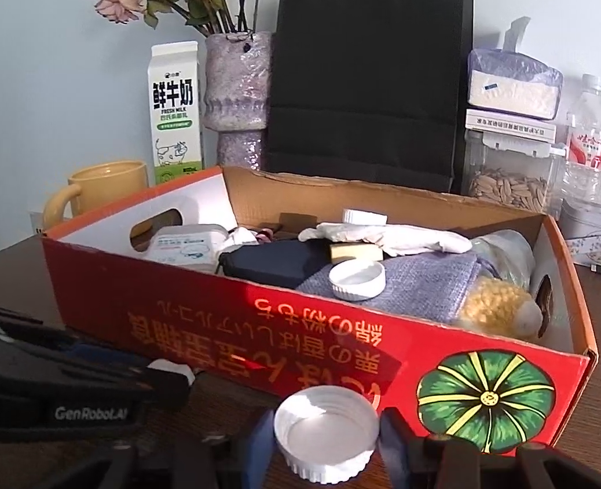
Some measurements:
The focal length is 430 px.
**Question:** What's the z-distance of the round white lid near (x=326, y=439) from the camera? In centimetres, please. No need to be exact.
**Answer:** 13cm

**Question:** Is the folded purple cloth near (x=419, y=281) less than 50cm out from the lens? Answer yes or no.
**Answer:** yes

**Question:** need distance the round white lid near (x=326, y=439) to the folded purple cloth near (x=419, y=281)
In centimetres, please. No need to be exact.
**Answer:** 11cm

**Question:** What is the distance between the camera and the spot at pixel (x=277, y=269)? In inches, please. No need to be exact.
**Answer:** 10in

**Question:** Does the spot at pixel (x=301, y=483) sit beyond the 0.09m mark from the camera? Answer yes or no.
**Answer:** yes

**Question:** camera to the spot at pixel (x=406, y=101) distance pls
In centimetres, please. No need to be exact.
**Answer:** 48cm

